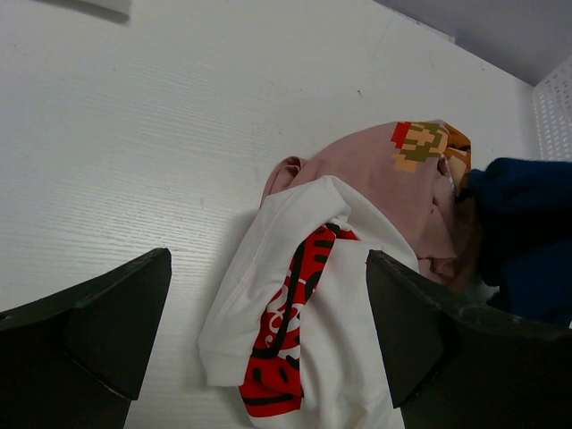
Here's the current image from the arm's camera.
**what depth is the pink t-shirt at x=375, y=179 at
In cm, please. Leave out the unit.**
36.6

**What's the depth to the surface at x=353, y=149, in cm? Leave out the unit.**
36.7

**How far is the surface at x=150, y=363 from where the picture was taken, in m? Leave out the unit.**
0.275

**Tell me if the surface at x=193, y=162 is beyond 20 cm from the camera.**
Yes.

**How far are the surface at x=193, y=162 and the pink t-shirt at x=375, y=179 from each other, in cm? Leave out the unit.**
18.5

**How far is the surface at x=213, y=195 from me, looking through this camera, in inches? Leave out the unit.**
13.1

